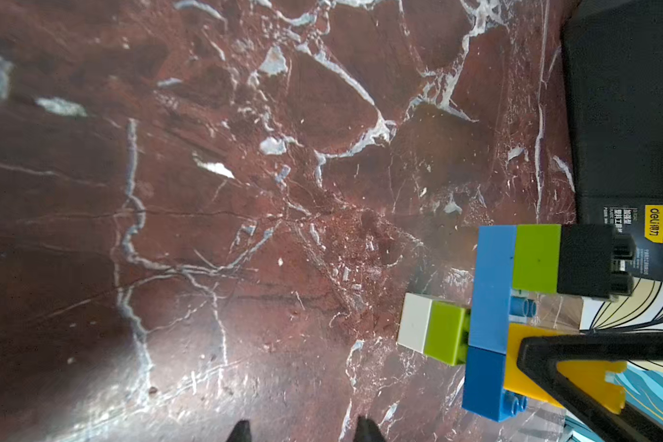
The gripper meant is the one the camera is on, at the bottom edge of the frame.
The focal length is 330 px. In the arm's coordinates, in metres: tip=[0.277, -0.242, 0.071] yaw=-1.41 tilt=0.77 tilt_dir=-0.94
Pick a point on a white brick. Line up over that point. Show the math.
White brick: pixel (413, 328)
Where the gripper would land: (216, 361)
Error right in the picture ≈ 0.124 m
Error up in the picture ≈ -0.015 m (measured parallel to the ground, though from here the point appears above the landing spot)
Picture right, in the arm's axes = (cos(yaw), sin(yaw)) = (cos(-1.41), sin(-1.41)) = (0.160, -0.987)
Picture up, in the arm's axes = (-sin(yaw), cos(yaw)) = (0.987, 0.160)
Move = error right × picture right + error up × picture up = 0.124 × (0.160, -0.987) + (-0.015) × (0.987, 0.160) = (0.005, -0.125) m
New position = tip + move = (0.277, -0.242) + (0.005, -0.125) = (0.282, -0.367) m
Distance to move = √(0.005² + (-0.125)²) = 0.125 m
Lined up to begin with (within 0.02 m)? 0.125 ≥ 0.02, so no
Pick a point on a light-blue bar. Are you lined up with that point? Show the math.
Light-blue bar: pixel (491, 285)
Where the gripper would land: (216, 361)
Error right in the picture ≈ 0.137 m
Error up in the picture ≈ 0.016 m
Picture right, in the arm's axes = (cos(yaw), sin(yaw)) = (cos(-1.41), sin(-1.41)) = (0.160, -0.987)
Picture up, in the arm's axes = (-sin(yaw), cos(yaw)) = (0.987, 0.160)
Move = error right × picture right + error up × picture up = 0.137 × (0.160, -0.987) + 0.016 × (0.987, 0.160) = (0.038, -0.133) m
New position = tip + move = (0.277, -0.242) + (0.038, -0.133) = (0.315, -0.375) m
Distance to move = √(0.038² + (-0.133)²) = 0.138 m
Lined up (within 0.02 m)? 0.138 ≥ 0.02, so no
